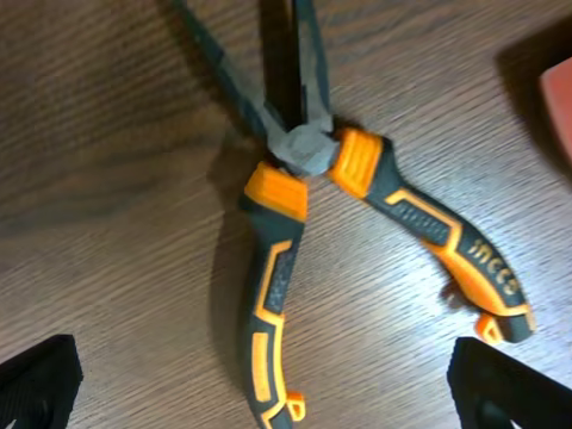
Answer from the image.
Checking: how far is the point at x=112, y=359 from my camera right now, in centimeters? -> Roughly 14.6 centimeters.
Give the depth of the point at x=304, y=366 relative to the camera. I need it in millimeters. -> Roughly 160 millimeters.
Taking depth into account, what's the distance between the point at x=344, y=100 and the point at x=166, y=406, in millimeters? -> Roughly 139 millimeters.
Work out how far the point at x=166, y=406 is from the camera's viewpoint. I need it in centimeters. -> Roughly 15.6 centimeters.
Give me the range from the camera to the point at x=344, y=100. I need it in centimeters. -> Roughly 13.1 centimeters.
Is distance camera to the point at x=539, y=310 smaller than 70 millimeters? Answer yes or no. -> No.
